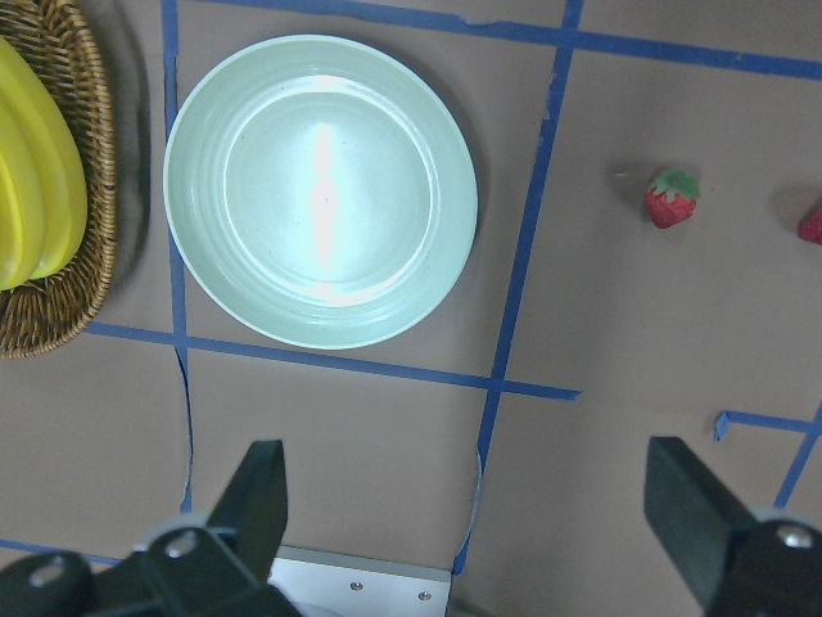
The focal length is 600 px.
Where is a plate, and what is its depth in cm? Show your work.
Location: (321, 183)
Endpoints: (319, 36), (319, 347)
Size in pixels = 347 - 36 = 311 px
Actual size ≈ 19.4 cm
Depth = focal length * actual size / size in pixels = 600 * 19.4 / 311 = 37.4 cm
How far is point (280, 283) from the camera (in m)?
0.410
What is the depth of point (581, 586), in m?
0.517
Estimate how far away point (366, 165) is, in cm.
37.8
